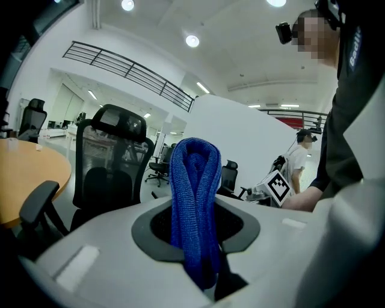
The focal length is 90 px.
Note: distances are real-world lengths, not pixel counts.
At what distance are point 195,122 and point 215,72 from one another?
12.211ft

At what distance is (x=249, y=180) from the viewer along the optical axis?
171.3cm

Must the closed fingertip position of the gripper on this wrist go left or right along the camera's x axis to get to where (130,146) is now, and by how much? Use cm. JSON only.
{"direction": "left", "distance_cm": 42.8}

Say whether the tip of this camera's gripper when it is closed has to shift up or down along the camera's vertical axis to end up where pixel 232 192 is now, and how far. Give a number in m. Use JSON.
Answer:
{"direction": "down", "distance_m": 0.626}

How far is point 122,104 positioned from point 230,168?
521.5cm

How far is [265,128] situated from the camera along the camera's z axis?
1690 mm

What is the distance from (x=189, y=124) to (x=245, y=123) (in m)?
2.367

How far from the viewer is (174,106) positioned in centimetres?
363.0

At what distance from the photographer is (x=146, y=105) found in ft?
10.900

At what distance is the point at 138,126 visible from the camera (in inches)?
20.68

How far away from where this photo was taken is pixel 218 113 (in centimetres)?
282.6

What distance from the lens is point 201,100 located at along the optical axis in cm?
370.4

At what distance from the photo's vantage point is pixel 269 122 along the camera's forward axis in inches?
65.10

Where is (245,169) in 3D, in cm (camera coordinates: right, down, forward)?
(116.0, 41.5, 184.4)

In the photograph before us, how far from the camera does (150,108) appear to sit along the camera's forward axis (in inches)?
137.39

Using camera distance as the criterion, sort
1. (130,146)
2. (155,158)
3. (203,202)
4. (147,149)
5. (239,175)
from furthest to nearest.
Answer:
(155,158)
(239,175)
(147,149)
(130,146)
(203,202)

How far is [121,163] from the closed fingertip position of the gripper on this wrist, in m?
0.605

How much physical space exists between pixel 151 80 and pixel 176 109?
1.553 m

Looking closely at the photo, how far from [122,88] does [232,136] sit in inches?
152.85

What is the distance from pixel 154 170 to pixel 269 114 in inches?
180.06

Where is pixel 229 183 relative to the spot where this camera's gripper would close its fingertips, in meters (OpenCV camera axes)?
(0.748, 0.633, 1.675)

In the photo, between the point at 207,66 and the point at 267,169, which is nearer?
the point at 267,169

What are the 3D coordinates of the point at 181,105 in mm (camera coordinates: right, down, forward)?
(-562, -2157, 4024)

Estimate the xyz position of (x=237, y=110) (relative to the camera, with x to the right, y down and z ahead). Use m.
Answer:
(1.252, -1.152, 2.301)

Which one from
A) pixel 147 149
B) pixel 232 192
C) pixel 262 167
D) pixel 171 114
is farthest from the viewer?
pixel 171 114

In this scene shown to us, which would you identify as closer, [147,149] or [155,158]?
[147,149]

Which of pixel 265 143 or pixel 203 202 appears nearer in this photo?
pixel 203 202
